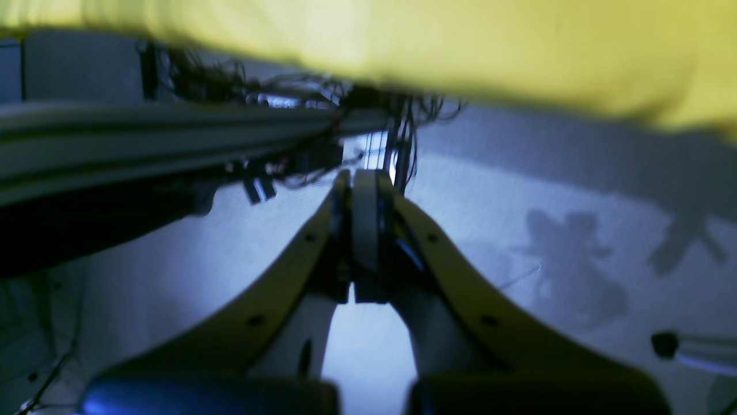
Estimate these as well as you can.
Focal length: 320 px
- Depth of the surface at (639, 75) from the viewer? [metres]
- About 0.146 m.
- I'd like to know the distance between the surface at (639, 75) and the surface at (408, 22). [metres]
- About 0.115 m.
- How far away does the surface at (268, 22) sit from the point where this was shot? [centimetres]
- About 20.2 cm.
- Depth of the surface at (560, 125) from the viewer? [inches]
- About 28.3 in.
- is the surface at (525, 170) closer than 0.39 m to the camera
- Nope.
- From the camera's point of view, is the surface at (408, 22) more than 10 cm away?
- Yep.
